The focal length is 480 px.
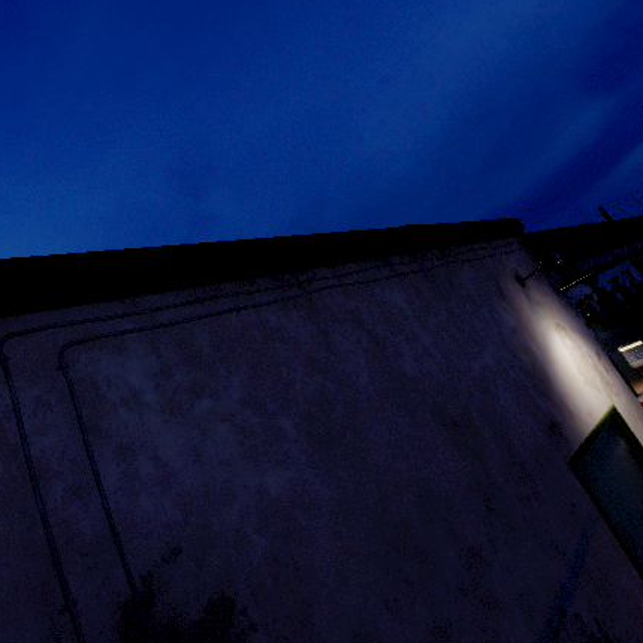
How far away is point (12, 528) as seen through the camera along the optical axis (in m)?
1.77

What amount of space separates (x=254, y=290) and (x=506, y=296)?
357cm

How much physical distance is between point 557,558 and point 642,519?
1873mm

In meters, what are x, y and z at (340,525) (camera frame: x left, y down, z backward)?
(-0.08, 1.10, -2.76)

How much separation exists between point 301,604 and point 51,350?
1672mm

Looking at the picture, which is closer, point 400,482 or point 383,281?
point 400,482

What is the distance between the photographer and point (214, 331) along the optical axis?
278 cm

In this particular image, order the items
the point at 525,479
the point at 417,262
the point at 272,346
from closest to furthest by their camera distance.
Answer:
the point at 272,346
the point at 525,479
the point at 417,262

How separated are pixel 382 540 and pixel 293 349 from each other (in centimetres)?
119

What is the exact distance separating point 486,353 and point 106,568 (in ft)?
12.3

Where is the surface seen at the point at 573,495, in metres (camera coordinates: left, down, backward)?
(-2.08, 1.44, -4.49)

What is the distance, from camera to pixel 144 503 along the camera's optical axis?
6.96 ft

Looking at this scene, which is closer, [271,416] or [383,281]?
[271,416]

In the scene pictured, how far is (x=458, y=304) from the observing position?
4861 millimetres

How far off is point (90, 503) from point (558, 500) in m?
3.74

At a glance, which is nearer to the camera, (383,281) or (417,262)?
(383,281)

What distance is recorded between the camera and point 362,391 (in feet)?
11.1

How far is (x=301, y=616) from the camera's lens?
2.39 metres

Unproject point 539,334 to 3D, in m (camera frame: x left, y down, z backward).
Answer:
(-2.39, 0.12, -5.72)

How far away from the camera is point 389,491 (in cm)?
312

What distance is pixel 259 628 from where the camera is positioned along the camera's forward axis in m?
2.24

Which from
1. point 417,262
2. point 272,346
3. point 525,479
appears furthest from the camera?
point 417,262

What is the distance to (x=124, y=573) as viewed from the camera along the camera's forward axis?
6.44ft
